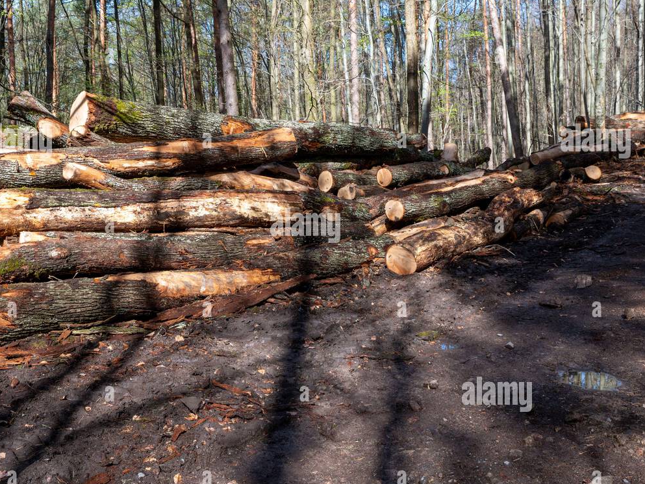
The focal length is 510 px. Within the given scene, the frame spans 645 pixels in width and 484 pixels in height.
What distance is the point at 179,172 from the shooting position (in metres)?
7.11

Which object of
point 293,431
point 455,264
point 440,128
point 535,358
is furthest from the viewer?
point 440,128

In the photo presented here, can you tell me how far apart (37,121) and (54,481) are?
5.34 meters

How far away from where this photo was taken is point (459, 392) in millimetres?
4188

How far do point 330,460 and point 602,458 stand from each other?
1.65 meters

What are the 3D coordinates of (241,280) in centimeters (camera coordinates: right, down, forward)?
(-99, 47, 623)

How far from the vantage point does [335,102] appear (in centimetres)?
2102

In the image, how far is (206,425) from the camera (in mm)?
3834

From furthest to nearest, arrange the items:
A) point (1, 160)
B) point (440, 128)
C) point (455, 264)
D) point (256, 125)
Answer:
point (440, 128) → point (256, 125) → point (455, 264) → point (1, 160)

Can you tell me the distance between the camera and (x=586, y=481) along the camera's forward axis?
2917 millimetres

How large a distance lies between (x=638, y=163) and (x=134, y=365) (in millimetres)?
11162

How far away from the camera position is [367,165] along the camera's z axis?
410 inches

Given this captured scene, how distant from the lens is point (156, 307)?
5.58 meters

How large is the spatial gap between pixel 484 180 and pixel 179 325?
242 inches

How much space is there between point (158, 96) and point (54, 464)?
63.5 feet

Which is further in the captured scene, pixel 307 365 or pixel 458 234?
pixel 458 234

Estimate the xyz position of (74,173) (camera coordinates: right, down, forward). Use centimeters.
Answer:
(-303, -83, 618)

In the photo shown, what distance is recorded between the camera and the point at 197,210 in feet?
21.3

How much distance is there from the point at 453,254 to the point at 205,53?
23.8 metres

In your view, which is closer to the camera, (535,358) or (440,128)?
(535,358)

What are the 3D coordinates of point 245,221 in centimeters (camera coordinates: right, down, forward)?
(-103, -27, 683)

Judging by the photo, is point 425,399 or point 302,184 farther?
point 302,184

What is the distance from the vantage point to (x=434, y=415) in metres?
3.88
